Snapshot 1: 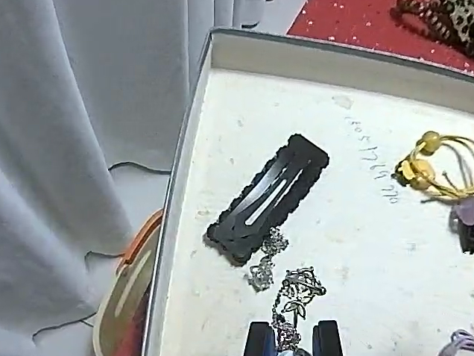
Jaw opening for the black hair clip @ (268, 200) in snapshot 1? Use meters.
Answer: 0.028 m.
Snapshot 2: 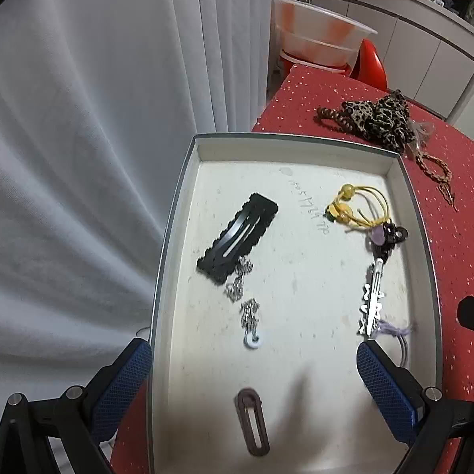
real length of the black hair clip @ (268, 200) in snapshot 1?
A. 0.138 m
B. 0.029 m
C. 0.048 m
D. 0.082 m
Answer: D
